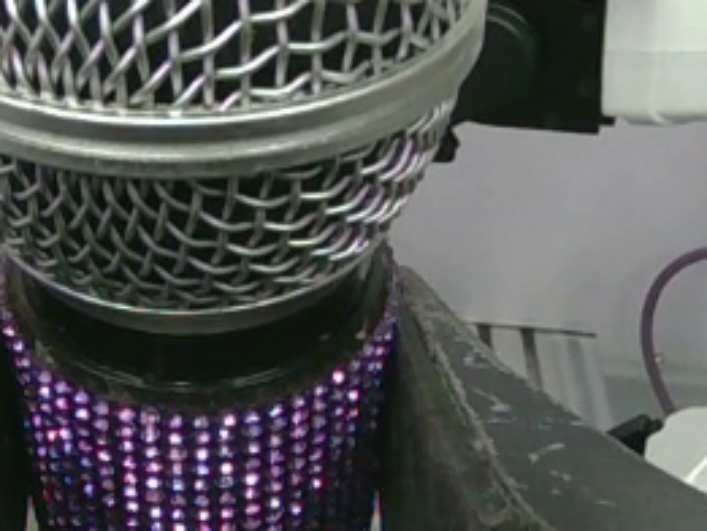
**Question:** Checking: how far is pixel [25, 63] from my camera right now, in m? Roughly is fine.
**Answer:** Close to 0.08m.

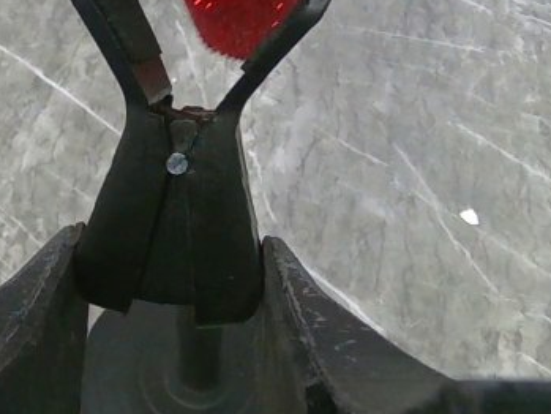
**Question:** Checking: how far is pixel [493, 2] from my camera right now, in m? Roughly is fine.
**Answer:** Close to 0.44m.

